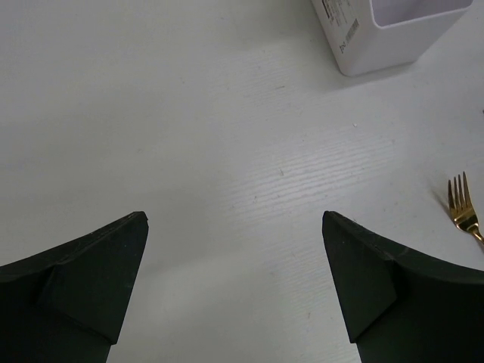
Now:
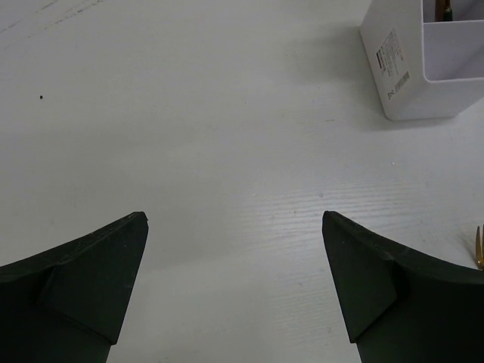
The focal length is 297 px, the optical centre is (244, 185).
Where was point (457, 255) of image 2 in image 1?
[433, 213]
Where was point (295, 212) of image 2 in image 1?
[256, 198]
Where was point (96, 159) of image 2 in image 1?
[21, 177]
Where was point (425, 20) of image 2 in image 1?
out of view
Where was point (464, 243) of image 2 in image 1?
[437, 198]
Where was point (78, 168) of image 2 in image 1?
[2, 191]
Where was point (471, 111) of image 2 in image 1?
[431, 52]
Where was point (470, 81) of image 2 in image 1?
[426, 19]
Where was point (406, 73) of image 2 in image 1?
[355, 21]
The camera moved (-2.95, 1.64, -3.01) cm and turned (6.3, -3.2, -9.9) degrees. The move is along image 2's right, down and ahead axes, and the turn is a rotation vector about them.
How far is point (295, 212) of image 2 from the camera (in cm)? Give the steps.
Match in image 1: (256, 198)
Lens distortion: small
Corrected for the turn = (256, 198) rotated by (-6.3, 3.2, 9.9) degrees = (268, 234)
Parallax in x = 268 - 295 = -27 px
Pixels from centre = 268 - 244 = 24 px
Depth = (focal length · move right - pixels from centre · move ahead) / parallax = (297 · (-2.95) - 24 · (-3.01)) / (-27) = (-876.15 - (-72.24)) / (-27) = -803.91 / (-27) = 29.8 cm
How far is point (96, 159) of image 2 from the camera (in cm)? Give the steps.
Match in image 1: (21, 177)
Lens distortion: small
Corrected for the turn = (21, 177) rotated by (-6.3, 3.2, 9.9) degrees = (48, 174)
Parallax in x = 48 - 96 = -48 px
Pixels from centre = 48 - 244 = -196 px
Depth = (focal length · move right - pixels from centre · move ahead) / parallax = (297 · (-2.95) - (-196) · (-3.01)) / (-48) = (-876.15 - 589.96) / (-48) = -1466.11 / (-48) = 30.5 cm
